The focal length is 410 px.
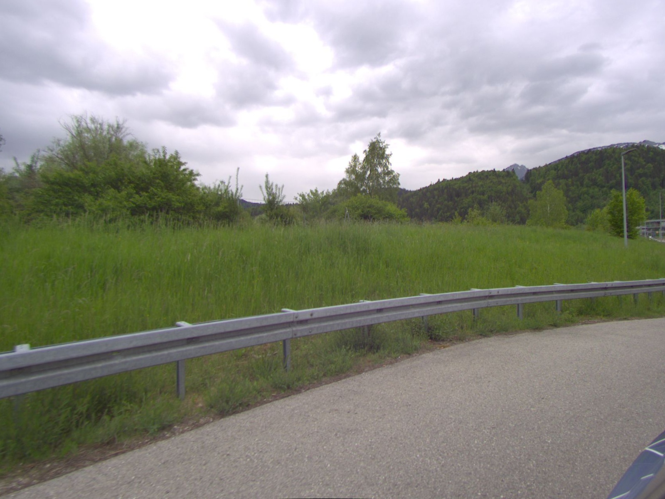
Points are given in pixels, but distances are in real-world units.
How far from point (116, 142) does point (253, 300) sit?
9.83 metres

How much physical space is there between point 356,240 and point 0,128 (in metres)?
12.2

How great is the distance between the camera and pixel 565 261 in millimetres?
14945

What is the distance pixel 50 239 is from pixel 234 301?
3428 millimetres

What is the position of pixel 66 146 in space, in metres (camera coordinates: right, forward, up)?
(-8.36, 12.82, 3.11)

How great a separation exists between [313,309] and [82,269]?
386cm

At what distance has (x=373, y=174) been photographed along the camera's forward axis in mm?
43994

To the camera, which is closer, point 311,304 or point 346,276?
point 311,304

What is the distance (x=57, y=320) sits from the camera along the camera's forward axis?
487 centimetres

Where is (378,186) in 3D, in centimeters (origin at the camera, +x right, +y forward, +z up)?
(505, 4506, 660)

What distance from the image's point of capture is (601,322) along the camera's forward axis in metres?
7.99

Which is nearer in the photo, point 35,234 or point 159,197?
point 35,234

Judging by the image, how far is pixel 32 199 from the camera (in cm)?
1113

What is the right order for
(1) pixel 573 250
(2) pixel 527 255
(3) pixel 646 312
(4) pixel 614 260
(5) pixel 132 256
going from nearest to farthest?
(5) pixel 132 256 < (3) pixel 646 312 < (2) pixel 527 255 < (4) pixel 614 260 < (1) pixel 573 250

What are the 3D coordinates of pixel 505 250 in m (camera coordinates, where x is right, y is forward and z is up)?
(5.76, 13.79, -0.04)

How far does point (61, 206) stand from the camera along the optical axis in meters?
11.7

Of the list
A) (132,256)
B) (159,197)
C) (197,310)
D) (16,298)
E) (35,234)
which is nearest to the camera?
(16,298)

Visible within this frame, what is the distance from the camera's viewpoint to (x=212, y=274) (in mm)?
7555

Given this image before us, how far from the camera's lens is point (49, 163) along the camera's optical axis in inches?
481

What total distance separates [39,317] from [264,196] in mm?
12511

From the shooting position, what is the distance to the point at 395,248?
12424mm

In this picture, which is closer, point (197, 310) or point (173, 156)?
point (197, 310)

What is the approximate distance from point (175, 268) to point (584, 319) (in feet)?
26.1
